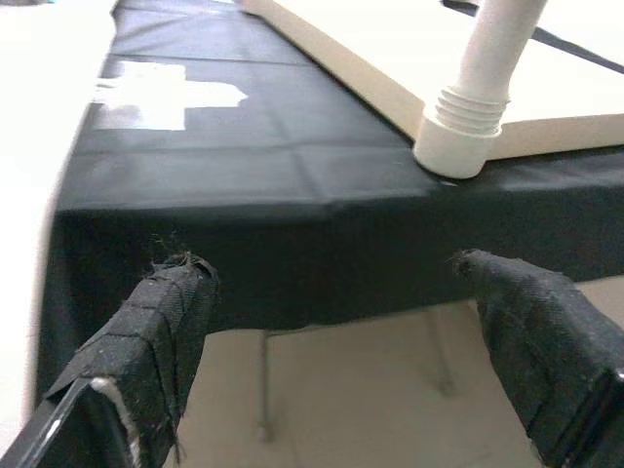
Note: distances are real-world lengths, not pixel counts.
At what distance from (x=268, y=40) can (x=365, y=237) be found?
39.5 cm

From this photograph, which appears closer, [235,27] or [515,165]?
[515,165]

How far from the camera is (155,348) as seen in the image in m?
0.068

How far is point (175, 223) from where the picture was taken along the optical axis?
222 millimetres

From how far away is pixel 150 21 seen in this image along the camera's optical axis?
1.726 feet

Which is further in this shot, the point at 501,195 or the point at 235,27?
the point at 235,27

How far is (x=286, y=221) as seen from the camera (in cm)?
23.7

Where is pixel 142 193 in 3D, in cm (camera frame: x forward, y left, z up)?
(22.8, 9.9, 2.1)

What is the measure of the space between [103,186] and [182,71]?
0.719 feet

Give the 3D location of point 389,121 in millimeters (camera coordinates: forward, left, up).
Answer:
(355, -67, 98)

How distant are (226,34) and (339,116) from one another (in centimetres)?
27.2

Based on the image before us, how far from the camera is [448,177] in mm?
286

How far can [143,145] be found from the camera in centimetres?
27.4

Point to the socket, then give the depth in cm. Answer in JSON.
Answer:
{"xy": [463, 136], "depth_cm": 26.3}

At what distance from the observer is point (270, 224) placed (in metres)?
0.235

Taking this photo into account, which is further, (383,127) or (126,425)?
(383,127)

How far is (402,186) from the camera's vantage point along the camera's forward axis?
0.269 m

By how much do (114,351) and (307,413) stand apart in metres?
0.850
